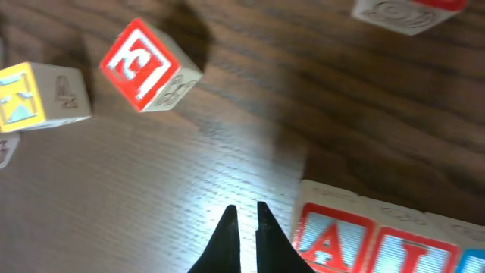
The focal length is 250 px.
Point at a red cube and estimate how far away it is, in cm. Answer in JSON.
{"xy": [144, 64], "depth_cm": 10.6}
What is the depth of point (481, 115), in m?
0.11
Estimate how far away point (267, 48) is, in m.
0.12
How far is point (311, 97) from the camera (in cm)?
12.3
